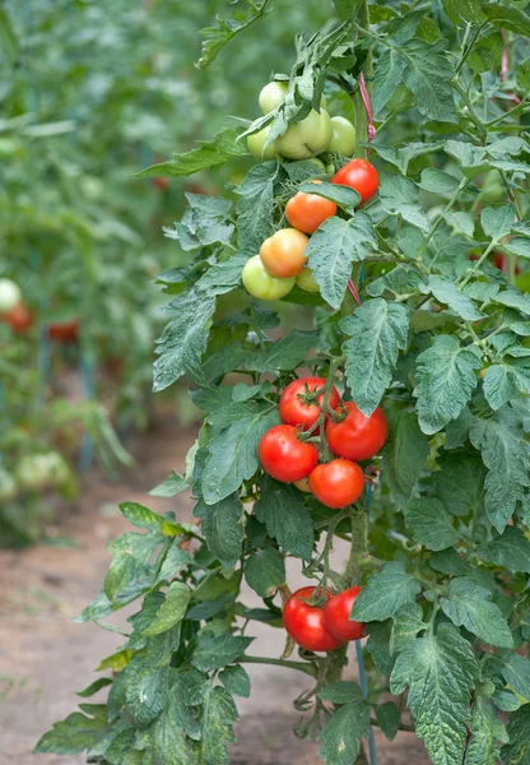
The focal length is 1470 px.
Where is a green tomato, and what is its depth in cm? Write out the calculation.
Position in the image: (264, 281)
Edge pixels: (243, 269), (287, 293)
Span in the image = sqrt((287 - 243)**2 + (293 - 269)**2) = 50 px
Real span ~ 5.3 cm
Depth = focal length * real span / span in the image = 1470 * 5.3 / 50 = 155.8 cm
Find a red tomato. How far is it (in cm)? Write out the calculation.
Position in the image: (307, 622)
Edge pixels: (292, 594), (324, 649)
Span in the image = sqrt((324 - 292)**2 + (649 - 594)**2) = 64 px
Real span ~ 7.2 cm
Depth = focal length * real span / span in the image = 1470 * 7.2 / 64 = 165.4 cm
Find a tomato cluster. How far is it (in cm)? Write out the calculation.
Position in the image: (303, 204)
Edge pixels: (278, 298), (324, 100)
Span in the image = sqrt((324 - 278)**2 + (298 - 100)**2) = 203 px
Real span ~ 21.9 cm
Depth = focal length * real span / span in the image = 1470 * 21.9 / 203 = 158.6 cm
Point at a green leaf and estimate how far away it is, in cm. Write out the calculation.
Position in the image: (373, 348)
Edge pixels: (362, 411), (382, 298)
Span in the image = sqrt((382 - 362)**2 + (411 - 298)**2) = 115 px
Real span ~ 11.6 cm
Depth = focal length * real span / span in the image = 1470 * 11.6 / 115 = 148.3 cm
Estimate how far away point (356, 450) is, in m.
1.587
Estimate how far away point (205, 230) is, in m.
1.678
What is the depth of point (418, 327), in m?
1.608
